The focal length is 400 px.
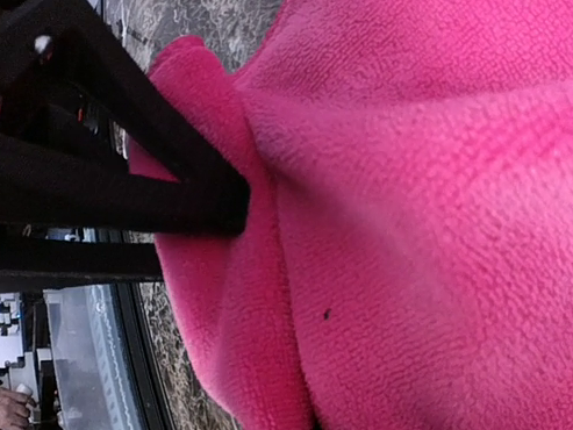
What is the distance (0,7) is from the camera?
7.0cm

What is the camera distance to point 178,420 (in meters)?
0.168

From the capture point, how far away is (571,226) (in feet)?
0.150

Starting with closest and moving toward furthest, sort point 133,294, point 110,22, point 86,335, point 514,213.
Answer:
point 514,213
point 133,294
point 86,335
point 110,22

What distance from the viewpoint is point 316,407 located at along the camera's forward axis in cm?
7.5

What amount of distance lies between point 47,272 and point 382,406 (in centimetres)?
8.6

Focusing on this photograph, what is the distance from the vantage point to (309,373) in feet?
0.253

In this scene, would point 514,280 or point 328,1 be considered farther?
point 328,1

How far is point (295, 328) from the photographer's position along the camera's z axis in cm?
8.2

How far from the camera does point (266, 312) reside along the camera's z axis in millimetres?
84

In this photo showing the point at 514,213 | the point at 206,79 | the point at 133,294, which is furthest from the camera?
the point at 133,294

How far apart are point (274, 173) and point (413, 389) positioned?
0.185ft

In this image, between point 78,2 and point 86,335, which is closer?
point 78,2

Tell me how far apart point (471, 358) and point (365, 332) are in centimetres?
2.1

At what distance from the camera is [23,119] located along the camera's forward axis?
0.252 ft

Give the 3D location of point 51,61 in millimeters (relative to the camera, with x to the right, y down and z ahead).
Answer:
(-56, -37, 79)

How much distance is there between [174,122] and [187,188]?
18mm

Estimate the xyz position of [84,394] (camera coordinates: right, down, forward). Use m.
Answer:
(-0.207, 0.181, 0.341)

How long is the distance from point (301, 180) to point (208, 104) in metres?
0.036

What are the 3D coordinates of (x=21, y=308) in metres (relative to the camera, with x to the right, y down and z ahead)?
(-2.274, 0.781, 2.829)

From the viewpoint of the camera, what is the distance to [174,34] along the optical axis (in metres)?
0.199

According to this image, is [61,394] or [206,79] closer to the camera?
[206,79]

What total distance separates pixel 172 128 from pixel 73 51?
0.034 meters
